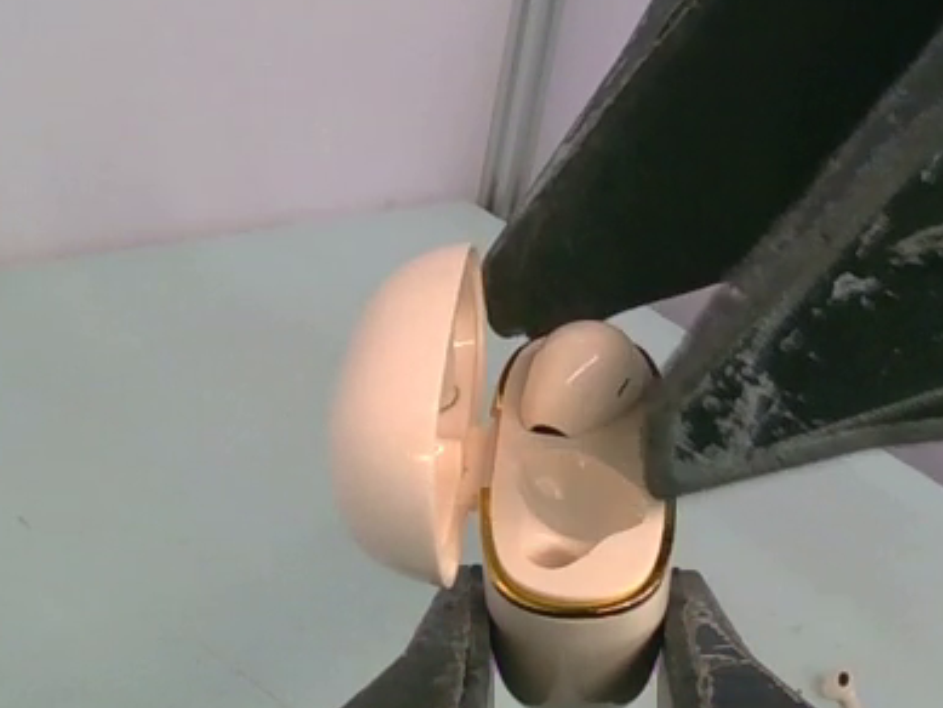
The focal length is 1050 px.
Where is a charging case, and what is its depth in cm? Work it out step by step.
Location: (435, 452)
Edges: (355, 334), (656, 636)
Size in the image = sqrt((656 - 355)^2 + (636 - 334)^2) = 426 px
Physical size ≈ 4.8 cm
Distance from the camera = focal length * physical size / size in the image = 1050 * 4.8 / 426 = 11.8 cm
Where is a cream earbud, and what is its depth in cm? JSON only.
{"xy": [585, 381], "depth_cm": 12.7}
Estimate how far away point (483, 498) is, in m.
0.118
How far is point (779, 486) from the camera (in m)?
0.636
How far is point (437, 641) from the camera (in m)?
0.114
